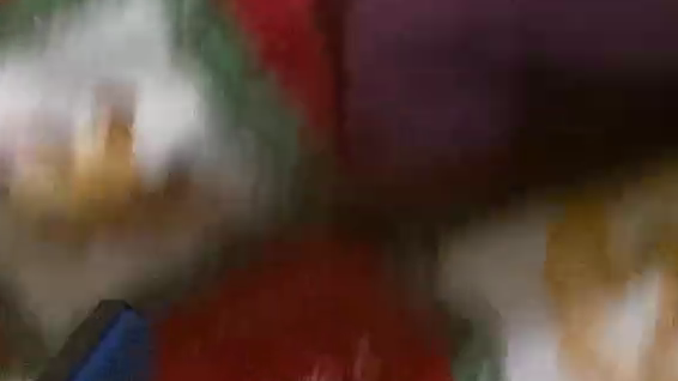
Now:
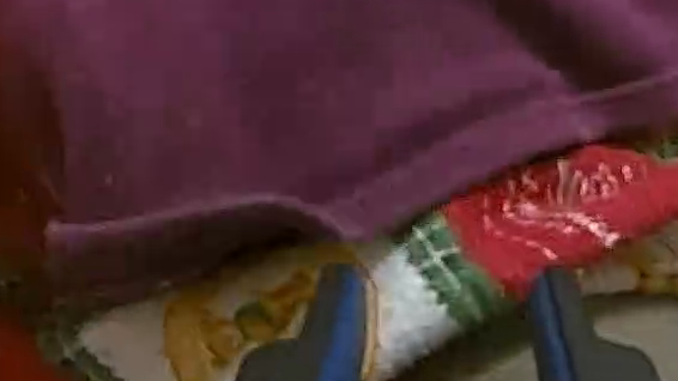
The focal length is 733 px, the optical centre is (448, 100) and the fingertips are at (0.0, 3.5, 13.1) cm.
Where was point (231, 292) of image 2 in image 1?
[630, 206]
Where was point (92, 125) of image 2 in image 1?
out of view
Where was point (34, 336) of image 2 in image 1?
[378, 251]
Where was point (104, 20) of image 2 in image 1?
out of view
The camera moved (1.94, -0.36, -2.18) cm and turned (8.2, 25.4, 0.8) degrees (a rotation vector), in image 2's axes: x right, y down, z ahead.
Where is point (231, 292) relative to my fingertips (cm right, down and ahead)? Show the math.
Same point in image 1: (630, 206)
Lens distortion: too large to triangulate
Depth by eye: about 13.7 cm
Right of the camera: about -4.3 cm
Down from the camera: about 3.8 cm
Offset = (right, down, depth) - fingertips = (-4.3, 3.8, 13.7) - (0.0, 3.5, 13.1) = (-4.3, 0.3, 0.6) cm
Would the fingertips close on that exact spot? maybe
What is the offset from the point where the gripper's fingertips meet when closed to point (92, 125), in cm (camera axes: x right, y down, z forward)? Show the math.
Same point in image 1: out of view, so can't triangulate
Depth by eye: about 12.0 cm
Right of the camera: about -6.4 cm
Down from the camera: about 0.4 cm
Offset = (right, down, depth) - fingertips = (-6.4, 0.4, 12.0) - (0.0, 3.5, 13.1) = (-6.4, -3.1, -1.1) cm
Would the fingertips close on that exact spot? no
